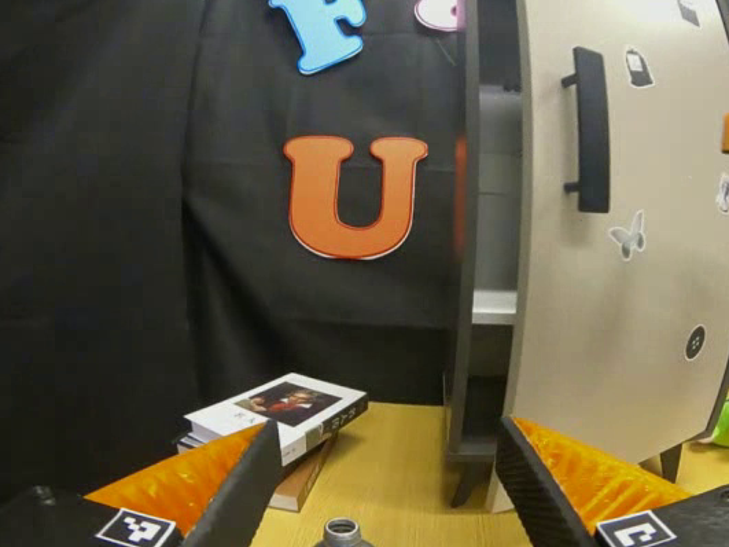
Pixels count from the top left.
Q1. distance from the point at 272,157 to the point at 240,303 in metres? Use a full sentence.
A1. The direct distance between the point at 272,157 and the point at 240,303 works out to 0.369 m.

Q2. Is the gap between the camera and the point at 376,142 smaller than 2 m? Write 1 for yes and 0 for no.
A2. 1

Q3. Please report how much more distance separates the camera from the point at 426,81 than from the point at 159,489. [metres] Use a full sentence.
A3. The point at 426,81 is more remote from the camera than the point at 159,489 by 0.786 m.

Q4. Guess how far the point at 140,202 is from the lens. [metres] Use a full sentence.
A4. Looking through the camera, the point at 140,202 is about 0.836 m away.

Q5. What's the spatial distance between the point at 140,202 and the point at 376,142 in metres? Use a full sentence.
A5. The point at 376,142 lies at a distance from the point at 140,202 of about 0.528 m.

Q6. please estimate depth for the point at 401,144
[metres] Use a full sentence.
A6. In camera coordinates, the point at 401,144 has a depth of 0.878 m.

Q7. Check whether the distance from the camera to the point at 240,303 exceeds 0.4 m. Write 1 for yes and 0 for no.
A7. 1

